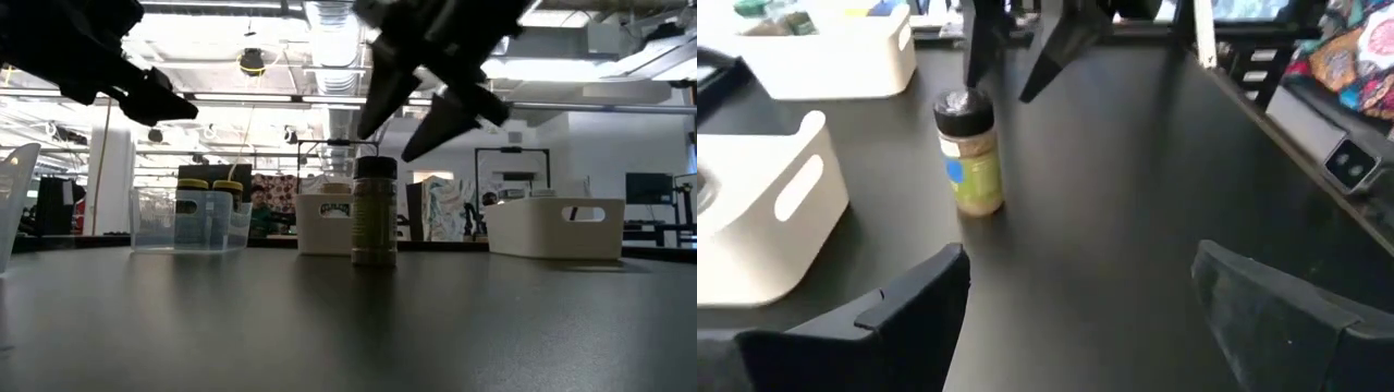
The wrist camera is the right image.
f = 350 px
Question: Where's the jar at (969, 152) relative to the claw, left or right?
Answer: Left.

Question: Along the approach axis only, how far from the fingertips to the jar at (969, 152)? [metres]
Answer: About 0.169 metres.

